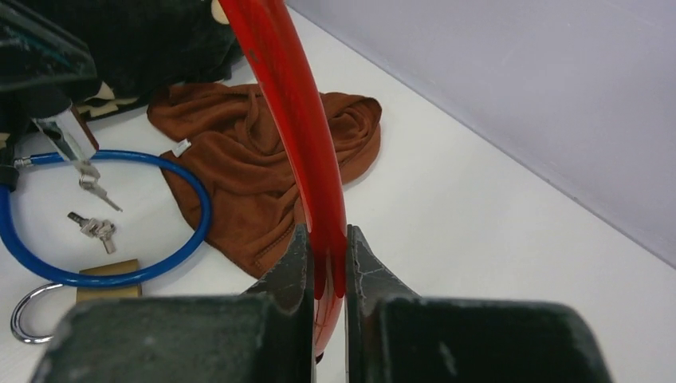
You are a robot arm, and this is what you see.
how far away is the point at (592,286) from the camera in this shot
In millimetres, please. 461 mm.
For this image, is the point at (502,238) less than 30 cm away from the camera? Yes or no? No.
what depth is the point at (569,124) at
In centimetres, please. 53 cm.
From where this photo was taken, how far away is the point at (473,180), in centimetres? 53 cm.
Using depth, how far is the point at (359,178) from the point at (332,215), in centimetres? 38 cm.
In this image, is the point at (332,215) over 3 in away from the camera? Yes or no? Yes.
